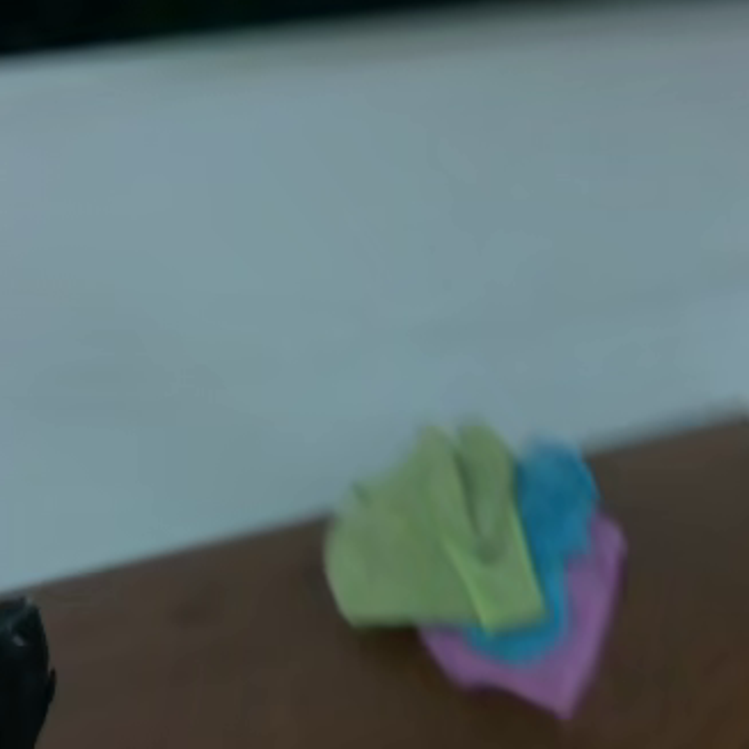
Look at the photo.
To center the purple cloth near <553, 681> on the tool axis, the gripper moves 83 mm right and 244 mm down.
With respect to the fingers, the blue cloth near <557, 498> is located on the right.
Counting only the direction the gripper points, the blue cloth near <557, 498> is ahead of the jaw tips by 364 mm.
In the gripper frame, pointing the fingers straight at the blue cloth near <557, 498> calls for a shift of 105 mm right and 205 mm down.
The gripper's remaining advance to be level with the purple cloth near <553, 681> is 237 mm.
